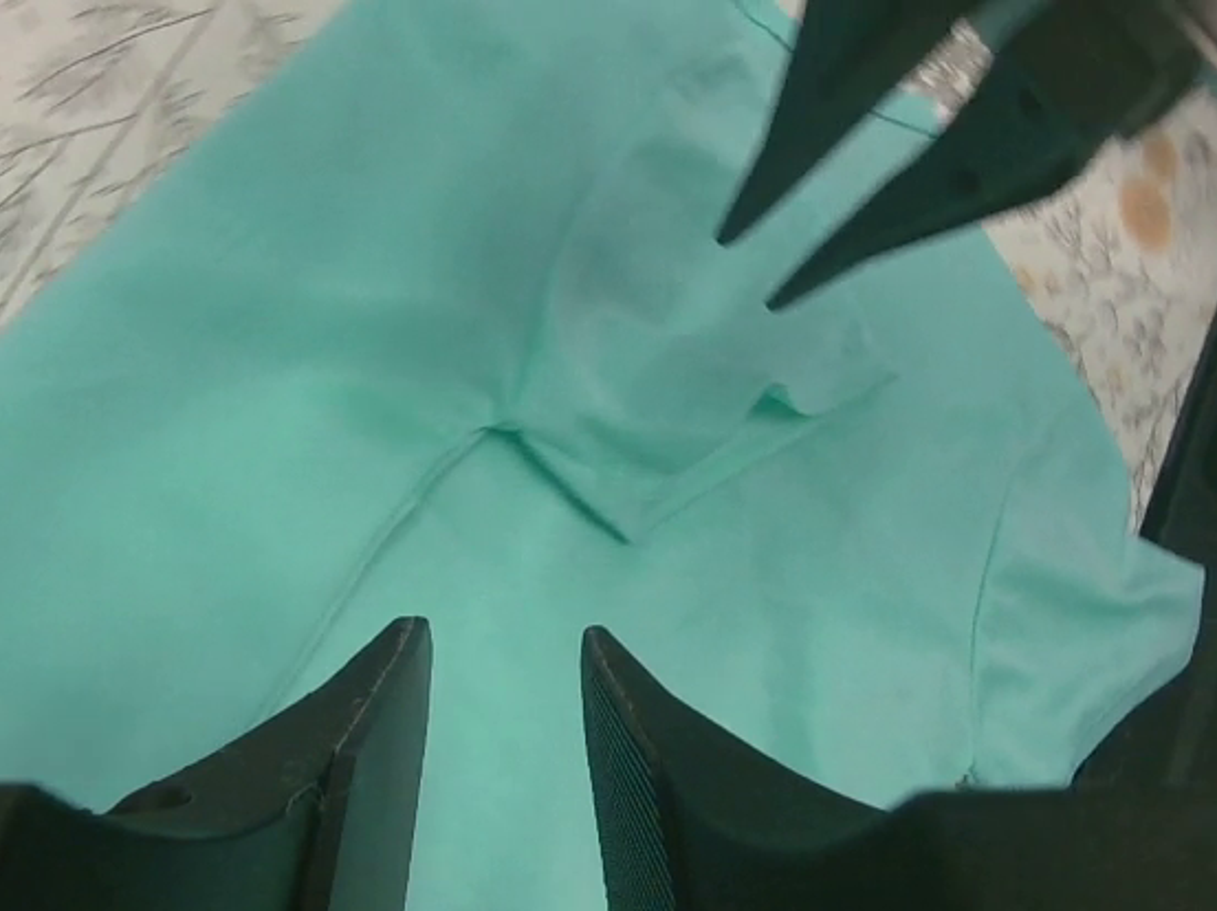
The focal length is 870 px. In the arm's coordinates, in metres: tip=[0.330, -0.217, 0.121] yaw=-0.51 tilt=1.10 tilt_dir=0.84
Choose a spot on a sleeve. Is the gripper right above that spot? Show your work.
Sleeve: pixel (1088, 615)
Where the gripper would land: (357, 658)
Error right in the picture ≈ 0.315 m
Error up in the picture ≈ 0.024 m
Picture right, in the arm's axes = (cos(yaw), sin(yaw)) = (cos(-0.51), sin(-0.51)) = (0.873, -0.488)
Picture up, in the arm's axes = (-sin(yaw), cos(yaw)) = (0.488, 0.873)
Move = error right × picture right + error up × picture up = 0.315 × (0.873, -0.488) + 0.024 × (0.488, 0.873) = (0.287, -0.133) m
Goal = tip + move = (0.330, -0.217) + (0.287, -0.133) = (0.617, -0.350) m
Length of the move = √(0.287² + (-0.133)²) = 0.316 m
Lined up (within 0.02 m)? 0.316 ≥ 0.02, so no
